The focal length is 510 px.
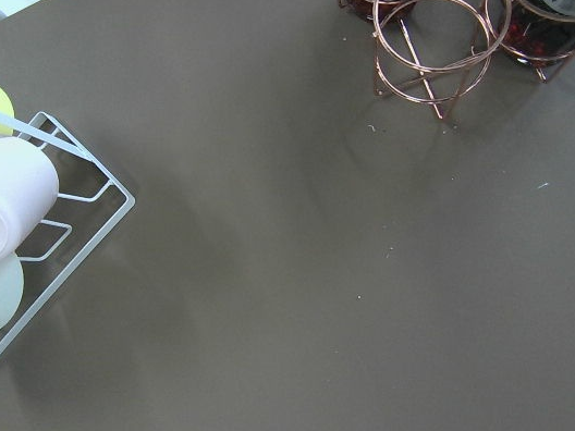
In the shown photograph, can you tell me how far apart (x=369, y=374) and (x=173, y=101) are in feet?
0.99

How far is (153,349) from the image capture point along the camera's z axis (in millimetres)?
451

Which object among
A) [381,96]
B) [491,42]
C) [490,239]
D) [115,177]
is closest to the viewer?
[491,42]

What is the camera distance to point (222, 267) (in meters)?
0.45

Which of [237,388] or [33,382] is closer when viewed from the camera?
[237,388]

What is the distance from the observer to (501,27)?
420mm

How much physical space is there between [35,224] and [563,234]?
1.317 feet

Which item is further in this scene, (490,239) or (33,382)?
(33,382)

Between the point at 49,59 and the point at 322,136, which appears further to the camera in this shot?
the point at 49,59

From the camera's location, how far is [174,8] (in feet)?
1.60

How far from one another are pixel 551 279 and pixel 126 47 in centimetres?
43.3

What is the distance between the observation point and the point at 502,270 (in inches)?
16.12

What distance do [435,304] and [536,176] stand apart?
0.13m

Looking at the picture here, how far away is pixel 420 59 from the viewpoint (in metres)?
0.44

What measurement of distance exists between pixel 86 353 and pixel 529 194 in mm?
410

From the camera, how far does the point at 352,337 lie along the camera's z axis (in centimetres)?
42.3

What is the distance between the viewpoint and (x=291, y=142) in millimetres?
453

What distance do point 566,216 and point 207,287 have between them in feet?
1.00

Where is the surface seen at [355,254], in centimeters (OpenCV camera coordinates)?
(5.8, 3.3, 43.1)

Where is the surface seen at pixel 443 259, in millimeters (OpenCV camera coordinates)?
(129, 36, 418)

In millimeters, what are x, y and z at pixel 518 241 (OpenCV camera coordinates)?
(187, 21, 410)

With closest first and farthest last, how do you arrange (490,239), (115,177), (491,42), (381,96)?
(491,42) < (490,239) < (381,96) < (115,177)

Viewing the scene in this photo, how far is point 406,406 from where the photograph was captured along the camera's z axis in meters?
0.41
